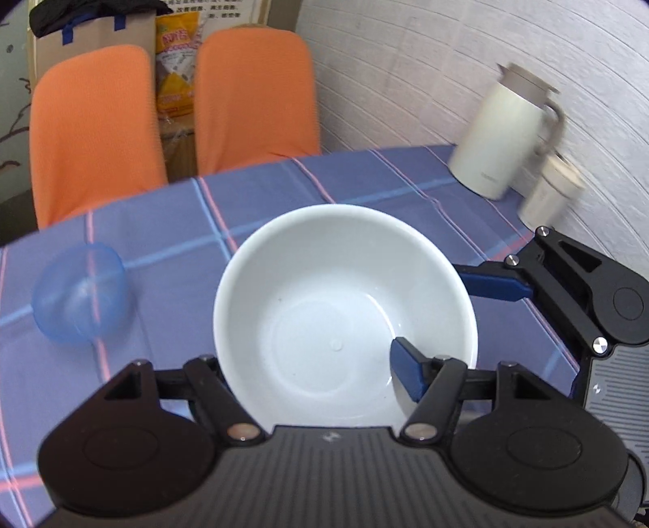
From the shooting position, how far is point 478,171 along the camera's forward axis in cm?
49.8

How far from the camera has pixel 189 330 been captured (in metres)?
0.24

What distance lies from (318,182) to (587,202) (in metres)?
0.54

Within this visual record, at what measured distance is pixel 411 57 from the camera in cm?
65.6

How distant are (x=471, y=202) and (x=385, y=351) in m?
0.43

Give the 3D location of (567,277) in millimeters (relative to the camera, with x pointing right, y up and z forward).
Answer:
(120, -4, 121)

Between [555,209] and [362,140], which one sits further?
[362,140]

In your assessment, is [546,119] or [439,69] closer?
[546,119]

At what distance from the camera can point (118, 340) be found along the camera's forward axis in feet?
0.70

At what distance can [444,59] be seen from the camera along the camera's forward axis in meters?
0.58

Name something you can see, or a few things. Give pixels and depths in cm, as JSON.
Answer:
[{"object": "purple checked tablecloth", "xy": [162, 228], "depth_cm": 30.6}]

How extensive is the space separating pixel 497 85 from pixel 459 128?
0.770ft

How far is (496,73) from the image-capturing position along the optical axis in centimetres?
49.8

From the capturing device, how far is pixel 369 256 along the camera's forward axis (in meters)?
0.15

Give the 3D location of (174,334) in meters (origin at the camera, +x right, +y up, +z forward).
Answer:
(-0.141, -0.057, 0.236)

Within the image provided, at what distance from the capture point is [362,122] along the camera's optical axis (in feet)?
2.98

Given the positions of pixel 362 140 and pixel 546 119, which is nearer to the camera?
pixel 546 119

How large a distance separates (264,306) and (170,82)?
108.2cm
